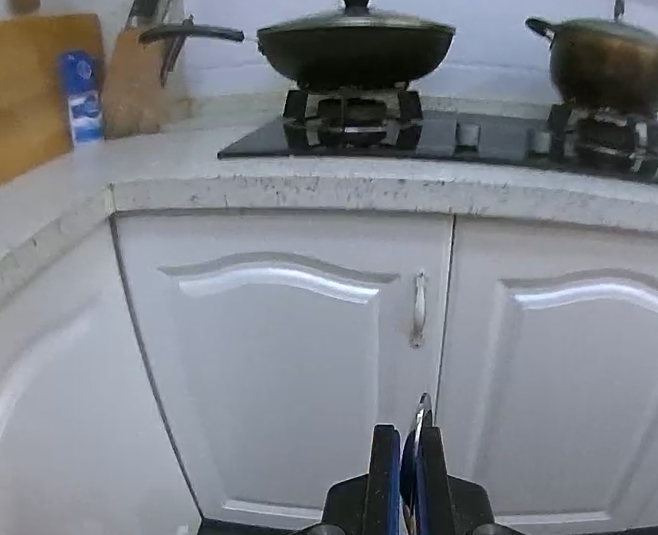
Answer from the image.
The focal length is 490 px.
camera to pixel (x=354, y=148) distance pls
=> 62.8 cm
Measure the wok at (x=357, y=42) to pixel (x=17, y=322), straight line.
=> 55.6 cm
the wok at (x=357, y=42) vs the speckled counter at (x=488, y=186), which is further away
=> The wok
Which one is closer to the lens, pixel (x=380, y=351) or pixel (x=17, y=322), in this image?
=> Pixel (x=17, y=322)
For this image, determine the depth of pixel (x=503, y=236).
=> 55.8 cm
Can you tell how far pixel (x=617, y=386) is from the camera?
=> 62.5 cm
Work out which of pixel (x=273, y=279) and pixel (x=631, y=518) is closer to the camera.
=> Pixel (x=273, y=279)
